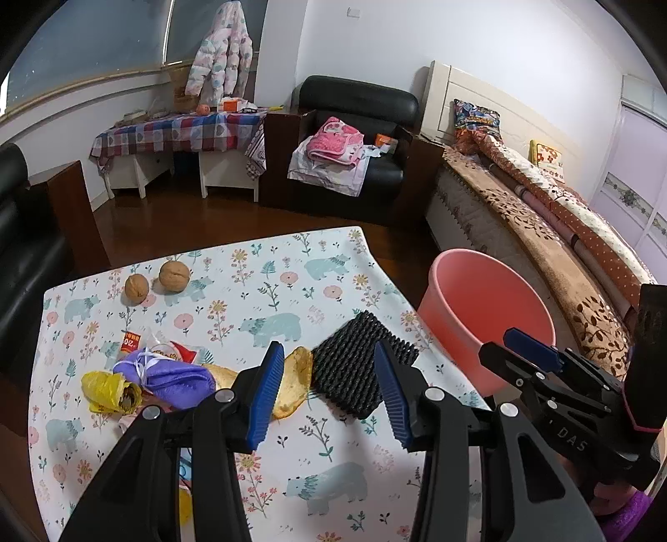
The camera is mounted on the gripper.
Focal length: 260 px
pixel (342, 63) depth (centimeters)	131.8
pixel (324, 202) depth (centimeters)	132.5
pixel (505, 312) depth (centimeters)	37.2
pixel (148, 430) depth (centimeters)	5.4
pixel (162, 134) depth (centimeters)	105.6
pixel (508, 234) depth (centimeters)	66.7
